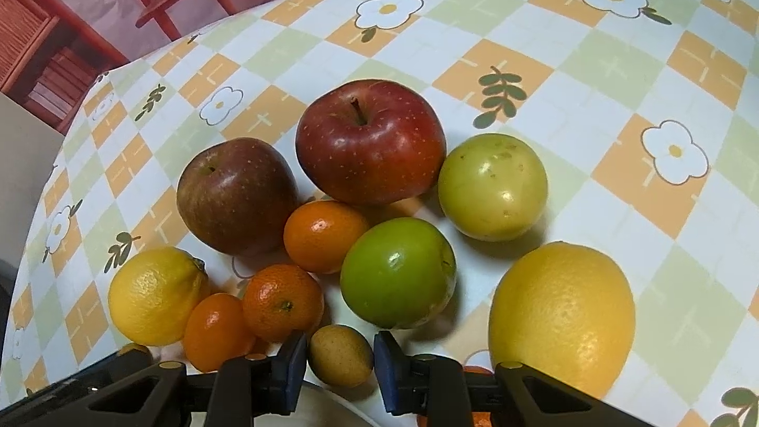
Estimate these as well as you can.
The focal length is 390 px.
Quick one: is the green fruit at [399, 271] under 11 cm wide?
yes
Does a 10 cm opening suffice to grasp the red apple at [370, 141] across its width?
yes
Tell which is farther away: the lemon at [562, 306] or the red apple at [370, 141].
the red apple
